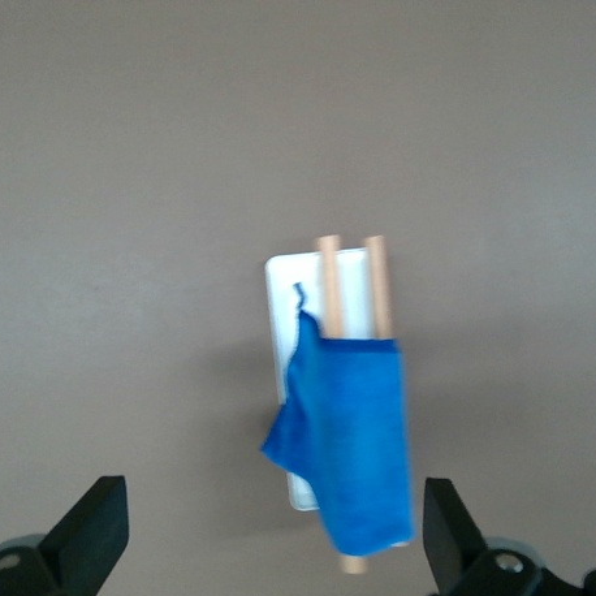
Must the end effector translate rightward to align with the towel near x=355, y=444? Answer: Yes.
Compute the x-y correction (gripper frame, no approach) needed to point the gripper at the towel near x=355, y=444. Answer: Move 45 millimetres to the right and 47 millimetres down.
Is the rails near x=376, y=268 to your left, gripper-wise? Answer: No.
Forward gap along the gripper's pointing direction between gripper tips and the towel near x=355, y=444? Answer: About 198 millimetres, forward only.
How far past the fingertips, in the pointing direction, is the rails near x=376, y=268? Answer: 226 millimetres from the fingertips.
